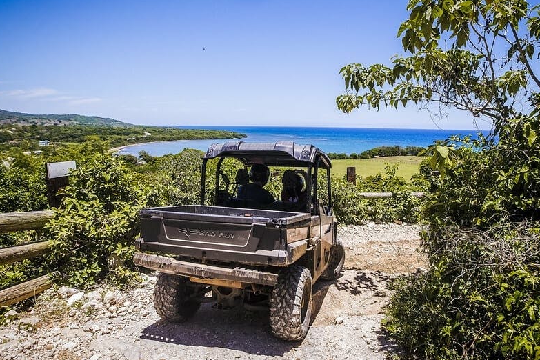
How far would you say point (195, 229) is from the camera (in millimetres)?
4347

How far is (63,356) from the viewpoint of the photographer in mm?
4369

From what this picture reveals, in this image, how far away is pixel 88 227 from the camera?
246 inches

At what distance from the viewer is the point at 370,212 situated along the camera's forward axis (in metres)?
12.5

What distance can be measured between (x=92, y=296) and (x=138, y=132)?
206ft

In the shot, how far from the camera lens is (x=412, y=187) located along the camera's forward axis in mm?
12825

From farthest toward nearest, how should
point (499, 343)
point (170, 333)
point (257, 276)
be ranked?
point (170, 333)
point (257, 276)
point (499, 343)

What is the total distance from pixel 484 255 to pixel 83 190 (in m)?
6.59

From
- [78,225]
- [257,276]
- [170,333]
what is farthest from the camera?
[78,225]

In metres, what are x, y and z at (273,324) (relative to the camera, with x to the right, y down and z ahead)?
(0.05, 1.71, 4.38)

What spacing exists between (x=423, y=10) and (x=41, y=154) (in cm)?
1784

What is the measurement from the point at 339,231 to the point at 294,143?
6445 mm

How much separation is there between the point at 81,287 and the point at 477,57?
7297mm

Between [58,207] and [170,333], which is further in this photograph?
[58,207]

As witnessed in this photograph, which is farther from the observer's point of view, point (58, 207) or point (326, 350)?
point (58, 207)

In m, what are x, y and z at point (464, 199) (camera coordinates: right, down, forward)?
(2.58, 0.26, 4.69)

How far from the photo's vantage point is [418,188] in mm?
12631

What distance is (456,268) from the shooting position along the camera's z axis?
4.01 m

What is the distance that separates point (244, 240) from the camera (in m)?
4.15

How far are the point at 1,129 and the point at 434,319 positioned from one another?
3316 centimetres

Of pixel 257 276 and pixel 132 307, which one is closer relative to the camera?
pixel 257 276

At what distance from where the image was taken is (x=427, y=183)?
9.13 meters

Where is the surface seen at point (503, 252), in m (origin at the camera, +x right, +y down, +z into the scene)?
(2.38, 0.74, 3.60)
